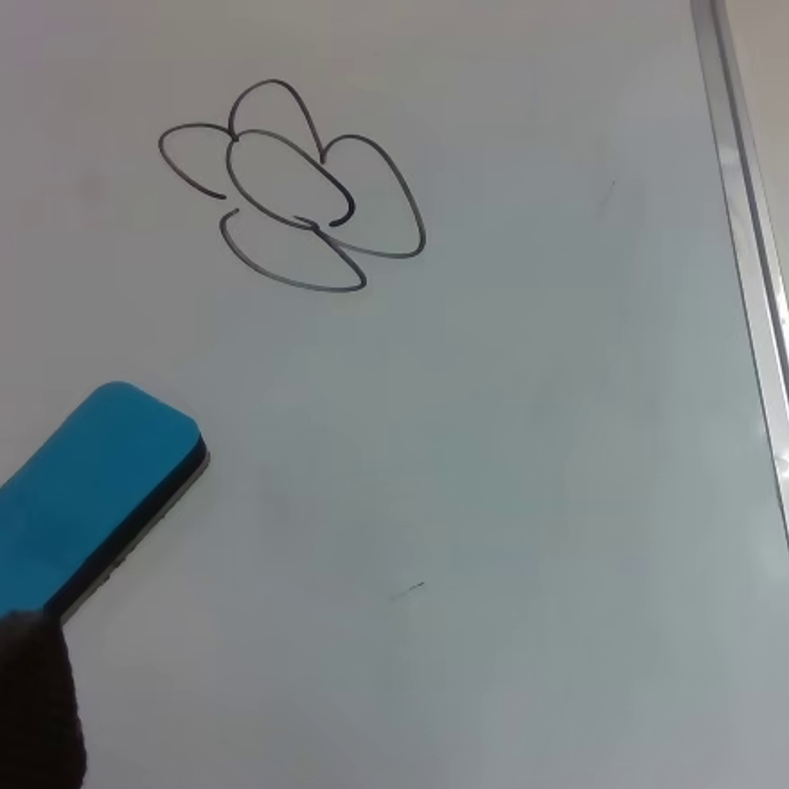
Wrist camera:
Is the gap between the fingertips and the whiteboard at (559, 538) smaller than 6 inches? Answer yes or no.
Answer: No.
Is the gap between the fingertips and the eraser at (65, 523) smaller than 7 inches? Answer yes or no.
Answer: No.
